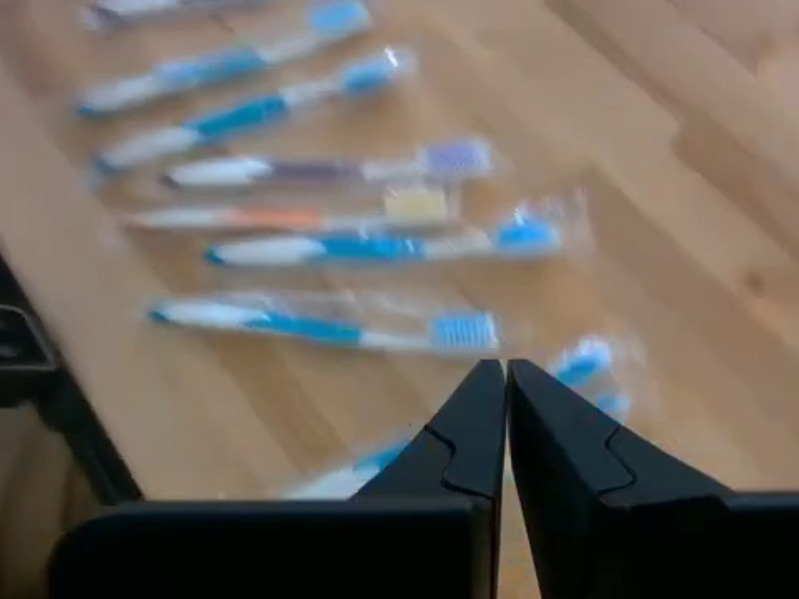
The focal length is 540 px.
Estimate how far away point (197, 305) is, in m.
0.287
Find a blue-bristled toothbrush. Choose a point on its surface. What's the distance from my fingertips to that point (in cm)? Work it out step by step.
Where the fingertips would meet: at (515, 386), depth ~ 10.9 cm
Blue-bristled toothbrush: at (367, 75), depth ~ 29.4 cm
Forward = object depth - fingertip depth = 29.4 - 10.9 = 18.5 cm
Right of the fingertips ~ -6.3 cm
Down from the fingertips ~ -13.7 cm
Distance = sqrt(forward**2 + right**2 + down**2) = sqrt(18.5**2 + (-6.3)**2 + (-13.7)**2) = 23.9 cm
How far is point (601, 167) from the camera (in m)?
0.269
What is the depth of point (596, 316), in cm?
26.0
